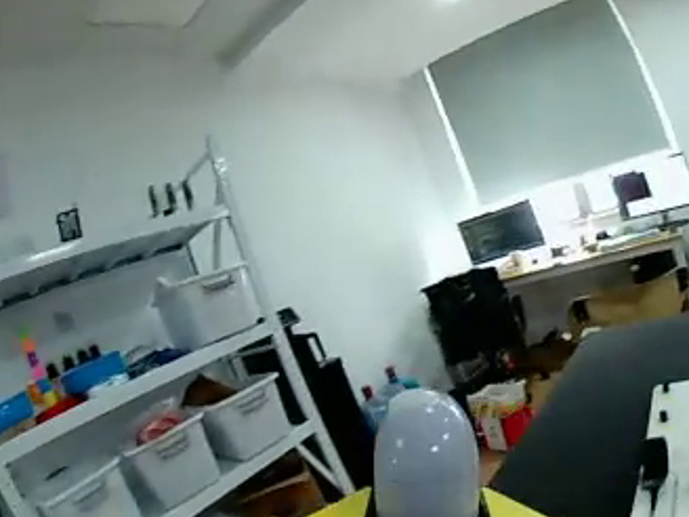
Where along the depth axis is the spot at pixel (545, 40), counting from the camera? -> About 9.0 feet from the camera.
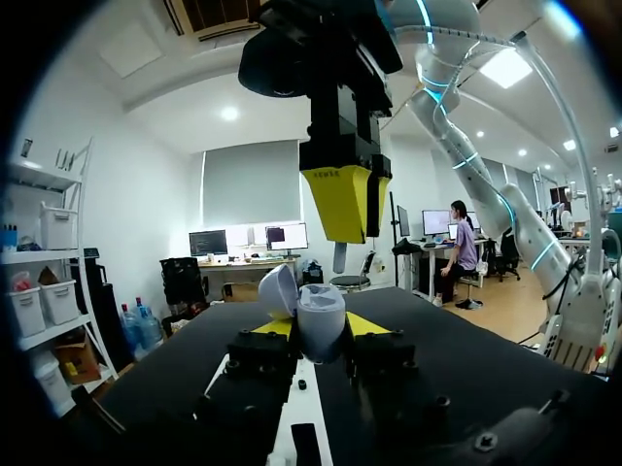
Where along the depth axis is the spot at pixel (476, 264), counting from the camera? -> About 5.7 feet from the camera.
